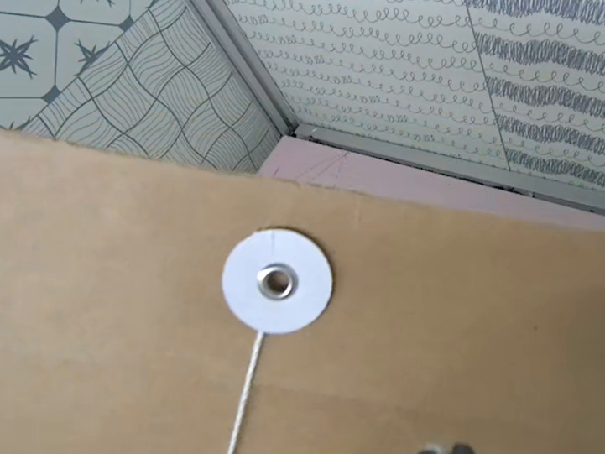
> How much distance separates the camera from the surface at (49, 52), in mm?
682 millimetres
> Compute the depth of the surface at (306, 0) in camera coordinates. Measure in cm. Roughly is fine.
67 centimetres
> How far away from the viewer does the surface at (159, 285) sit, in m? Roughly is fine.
0.14 metres
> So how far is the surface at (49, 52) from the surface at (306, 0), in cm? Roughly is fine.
28 centimetres
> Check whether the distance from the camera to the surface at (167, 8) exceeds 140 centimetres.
no
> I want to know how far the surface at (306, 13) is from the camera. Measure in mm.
686 millimetres
